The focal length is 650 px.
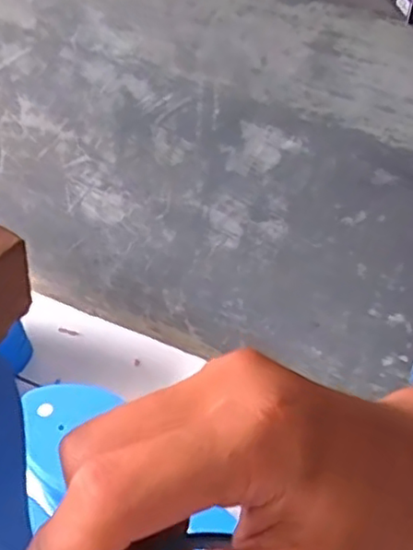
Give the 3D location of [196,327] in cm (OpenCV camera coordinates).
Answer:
(-1.2, 7.1, 87.6)

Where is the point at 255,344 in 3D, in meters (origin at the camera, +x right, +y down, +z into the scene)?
(0.065, 0.091, 0.847)

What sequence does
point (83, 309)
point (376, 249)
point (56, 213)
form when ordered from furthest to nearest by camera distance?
point (83, 309) > point (56, 213) > point (376, 249)

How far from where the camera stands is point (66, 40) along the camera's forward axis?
26.71 inches

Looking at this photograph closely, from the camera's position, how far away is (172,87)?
0.652 m

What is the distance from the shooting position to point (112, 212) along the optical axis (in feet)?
2.662

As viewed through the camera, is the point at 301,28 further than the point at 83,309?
No

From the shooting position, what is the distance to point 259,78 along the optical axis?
0.597 meters

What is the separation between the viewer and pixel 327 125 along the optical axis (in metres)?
0.594

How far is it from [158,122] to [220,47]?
0.125 meters

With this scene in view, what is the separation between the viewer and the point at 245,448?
0.501 ft

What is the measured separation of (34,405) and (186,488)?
479 mm

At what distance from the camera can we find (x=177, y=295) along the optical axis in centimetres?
85.6

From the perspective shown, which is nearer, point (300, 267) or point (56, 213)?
point (300, 267)

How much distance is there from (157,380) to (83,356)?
11.0 cm

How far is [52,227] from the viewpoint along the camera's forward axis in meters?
0.888

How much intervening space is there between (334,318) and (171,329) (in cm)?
24.7

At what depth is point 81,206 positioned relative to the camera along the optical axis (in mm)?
829

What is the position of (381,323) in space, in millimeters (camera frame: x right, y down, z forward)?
(198, 56, 720)

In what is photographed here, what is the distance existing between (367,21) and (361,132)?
97 mm

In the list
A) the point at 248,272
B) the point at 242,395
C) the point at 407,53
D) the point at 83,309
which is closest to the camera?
the point at 242,395

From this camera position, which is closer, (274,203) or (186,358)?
(274,203)

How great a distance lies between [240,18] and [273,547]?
494 millimetres
